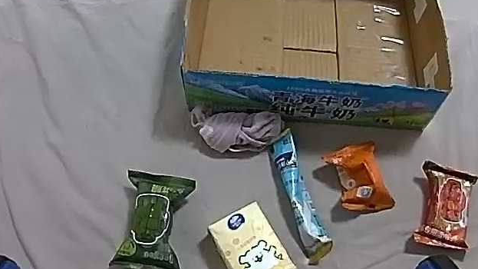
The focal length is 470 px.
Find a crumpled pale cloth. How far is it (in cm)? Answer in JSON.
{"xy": [241, 129], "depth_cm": 57.4}
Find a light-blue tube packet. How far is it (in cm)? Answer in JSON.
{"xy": [298, 197], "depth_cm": 54.4}
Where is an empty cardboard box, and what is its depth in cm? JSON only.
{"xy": [318, 24], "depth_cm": 68.6}
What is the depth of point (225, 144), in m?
0.577
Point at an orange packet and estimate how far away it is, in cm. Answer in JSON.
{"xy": [357, 187], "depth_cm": 53.0}
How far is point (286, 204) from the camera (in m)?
0.556
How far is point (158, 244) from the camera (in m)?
0.499
